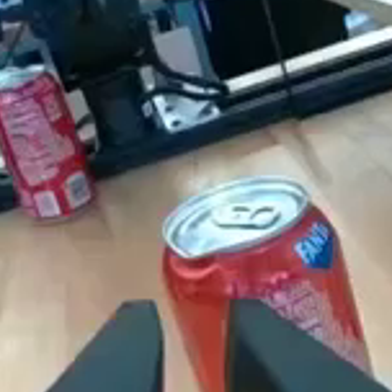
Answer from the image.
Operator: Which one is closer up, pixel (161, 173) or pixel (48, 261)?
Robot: Pixel (48, 261)
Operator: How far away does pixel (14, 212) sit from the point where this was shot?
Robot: 75.5cm
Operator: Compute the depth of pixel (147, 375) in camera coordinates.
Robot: 8.0cm
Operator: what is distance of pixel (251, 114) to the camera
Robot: 76.8cm
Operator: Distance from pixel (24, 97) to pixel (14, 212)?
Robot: 14.7cm
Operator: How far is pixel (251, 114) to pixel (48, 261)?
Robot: 24.6cm
